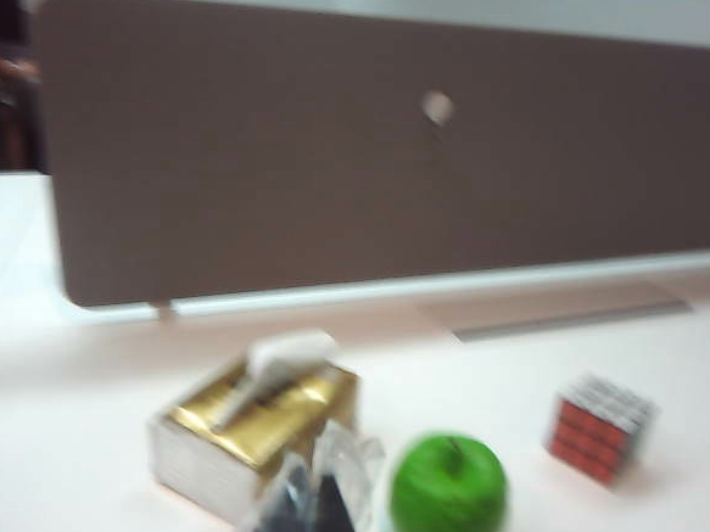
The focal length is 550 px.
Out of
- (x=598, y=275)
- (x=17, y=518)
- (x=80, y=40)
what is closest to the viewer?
(x=17, y=518)

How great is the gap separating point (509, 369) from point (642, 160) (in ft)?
1.341

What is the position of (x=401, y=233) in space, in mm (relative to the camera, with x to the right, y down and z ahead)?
(59, -42, 699)

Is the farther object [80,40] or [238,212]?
[238,212]

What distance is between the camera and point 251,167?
0.598 m

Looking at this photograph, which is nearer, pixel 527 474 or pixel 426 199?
pixel 527 474

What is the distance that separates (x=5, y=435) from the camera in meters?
0.452

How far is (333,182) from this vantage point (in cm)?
63.8

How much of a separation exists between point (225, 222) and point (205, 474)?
0.303 metres

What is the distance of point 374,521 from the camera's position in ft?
1.289

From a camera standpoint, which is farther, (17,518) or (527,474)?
(527,474)

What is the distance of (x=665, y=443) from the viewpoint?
0.489 m

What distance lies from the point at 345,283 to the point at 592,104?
39.6cm

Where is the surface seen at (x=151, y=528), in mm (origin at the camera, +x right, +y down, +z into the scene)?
(-137, 178, 377)

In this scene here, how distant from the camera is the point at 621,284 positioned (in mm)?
827

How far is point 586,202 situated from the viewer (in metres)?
0.784

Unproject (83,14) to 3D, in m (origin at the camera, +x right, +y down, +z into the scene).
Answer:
(-0.238, -0.221, 0.492)

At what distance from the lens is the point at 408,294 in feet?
2.458

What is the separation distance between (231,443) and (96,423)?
0.171m

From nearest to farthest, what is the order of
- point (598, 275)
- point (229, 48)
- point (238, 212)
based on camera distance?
1. point (229, 48)
2. point (238, 212)
3. point (598, 275)

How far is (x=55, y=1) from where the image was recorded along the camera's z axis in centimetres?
48.1

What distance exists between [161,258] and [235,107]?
0.181m

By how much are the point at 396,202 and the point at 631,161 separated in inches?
14.21
